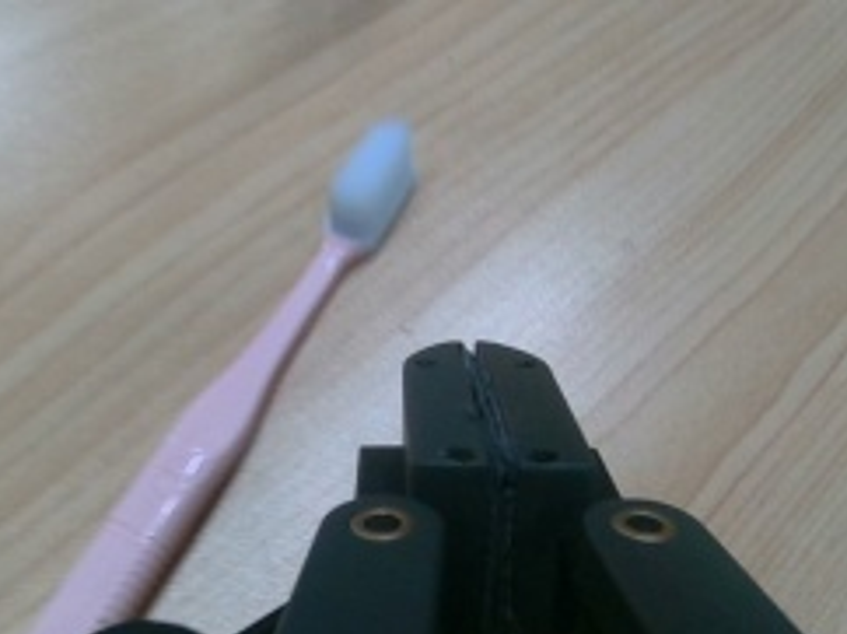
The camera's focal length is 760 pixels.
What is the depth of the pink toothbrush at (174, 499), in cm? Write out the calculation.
Actual span ≈ 1.5 cm
Edge pixels: (138, 475), (202, 518)
Apparent span = √((202 - 138)² + (518 - 475)²) = 77 px
Distance from the camera = focal length × actual span / apparent span = 760 × 1.5 / 77 = 14.8 cm
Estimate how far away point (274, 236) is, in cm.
16.9
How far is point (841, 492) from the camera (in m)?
0.15
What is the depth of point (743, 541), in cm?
14.4
